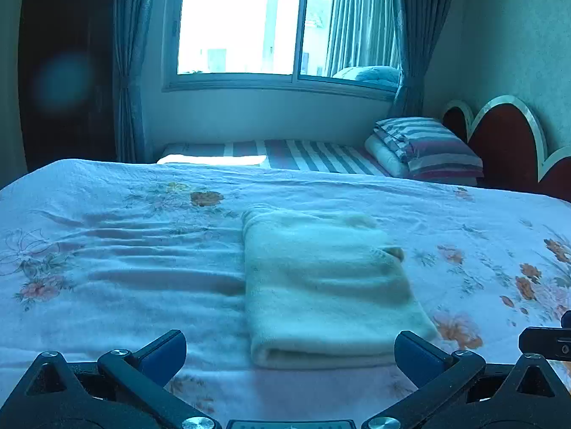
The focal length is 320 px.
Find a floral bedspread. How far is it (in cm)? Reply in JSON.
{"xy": [100, 260], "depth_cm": 38.3}
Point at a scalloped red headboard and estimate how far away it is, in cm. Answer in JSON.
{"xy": [516, 145], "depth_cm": 142.6}
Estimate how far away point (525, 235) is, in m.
0.588
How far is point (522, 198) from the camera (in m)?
0.804
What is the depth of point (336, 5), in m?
2.576
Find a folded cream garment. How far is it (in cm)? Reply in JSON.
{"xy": [326, 285], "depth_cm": 34.7}
